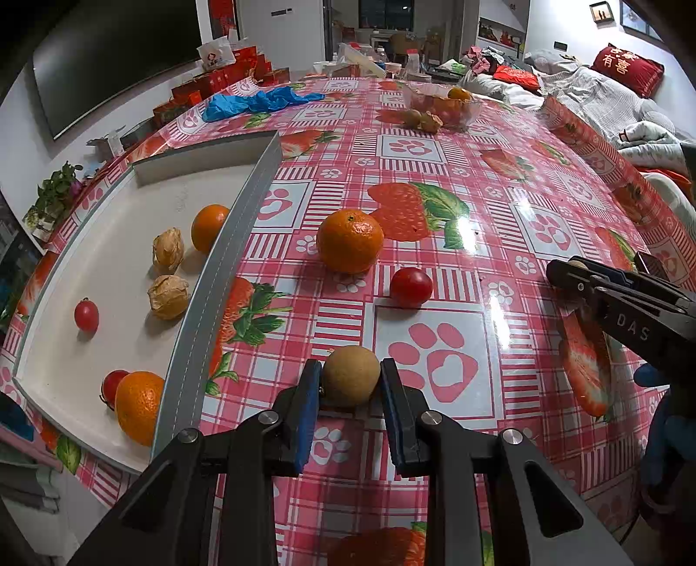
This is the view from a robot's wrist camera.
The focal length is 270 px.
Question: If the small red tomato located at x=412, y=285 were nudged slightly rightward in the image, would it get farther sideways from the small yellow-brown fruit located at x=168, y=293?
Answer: yes

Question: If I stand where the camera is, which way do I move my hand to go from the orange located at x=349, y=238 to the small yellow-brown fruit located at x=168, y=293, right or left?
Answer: left

